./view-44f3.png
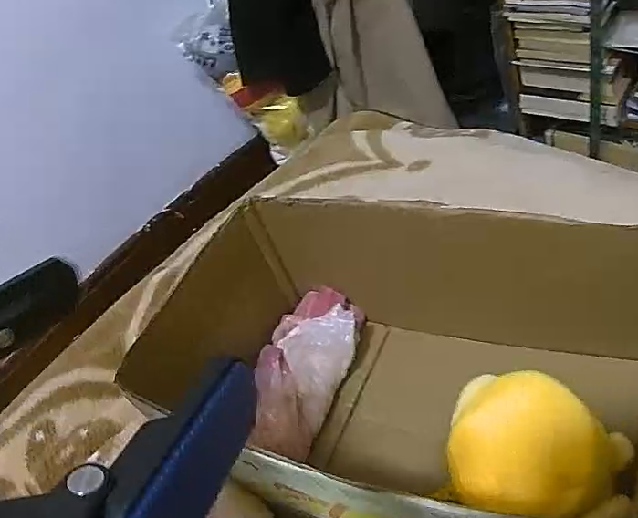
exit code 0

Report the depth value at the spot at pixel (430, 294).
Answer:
32.5cm
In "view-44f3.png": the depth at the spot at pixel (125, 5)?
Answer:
106.3cm
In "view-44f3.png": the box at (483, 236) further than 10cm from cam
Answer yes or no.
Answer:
yes
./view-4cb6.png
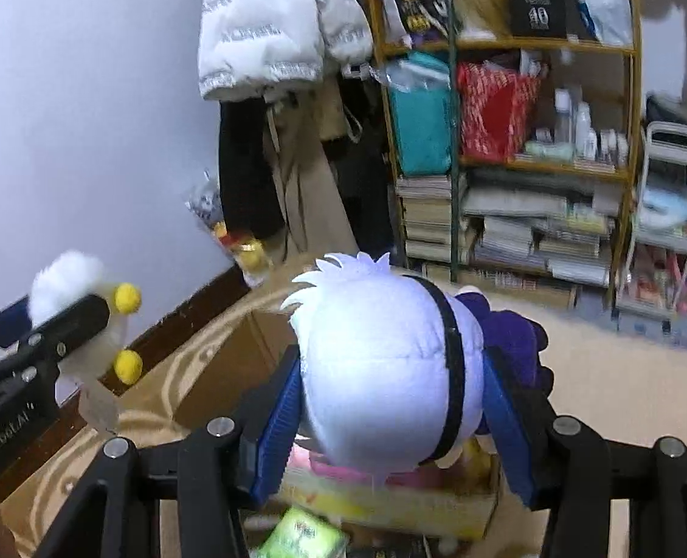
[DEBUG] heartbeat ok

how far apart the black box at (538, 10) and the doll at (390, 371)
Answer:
94.0cm
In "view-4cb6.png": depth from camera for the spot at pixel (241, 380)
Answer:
34.8cm
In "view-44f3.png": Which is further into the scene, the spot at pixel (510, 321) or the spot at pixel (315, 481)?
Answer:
the spot at pixel (510, 321)
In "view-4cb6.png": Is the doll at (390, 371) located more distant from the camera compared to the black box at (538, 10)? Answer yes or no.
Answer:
no
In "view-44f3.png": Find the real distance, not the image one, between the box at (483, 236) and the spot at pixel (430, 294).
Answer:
6.4cm
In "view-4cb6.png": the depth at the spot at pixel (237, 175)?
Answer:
103.3cm
